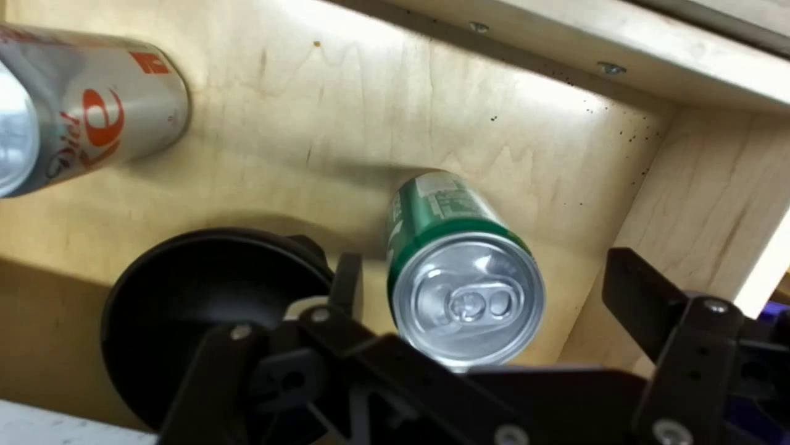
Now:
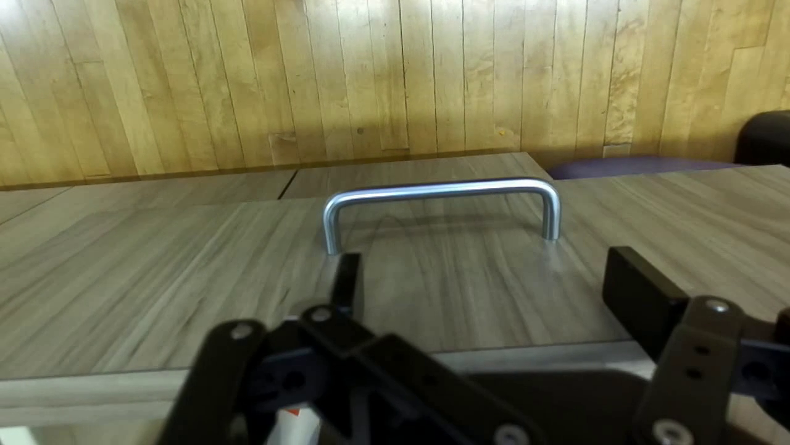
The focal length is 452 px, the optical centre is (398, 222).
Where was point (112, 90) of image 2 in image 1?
out of view
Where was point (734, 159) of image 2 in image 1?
hidden
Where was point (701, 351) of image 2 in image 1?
on the gripper
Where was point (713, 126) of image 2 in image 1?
hidden
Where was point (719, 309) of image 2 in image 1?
on the gripper
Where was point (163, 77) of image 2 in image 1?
out of view
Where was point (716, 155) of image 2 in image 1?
hidden
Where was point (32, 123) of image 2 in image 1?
out of view
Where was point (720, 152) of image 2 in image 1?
hidden
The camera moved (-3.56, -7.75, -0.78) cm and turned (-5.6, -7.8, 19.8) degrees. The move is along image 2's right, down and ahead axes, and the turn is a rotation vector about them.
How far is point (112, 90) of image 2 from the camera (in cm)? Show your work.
Same point in image 1: out of view, so can't triangulate
Depth by eye ≈ 89.4 cm
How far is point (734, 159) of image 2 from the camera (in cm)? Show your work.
Same point in image 1: hidden, so can't triangulate
Depth by eye ≈ 96.5 cm
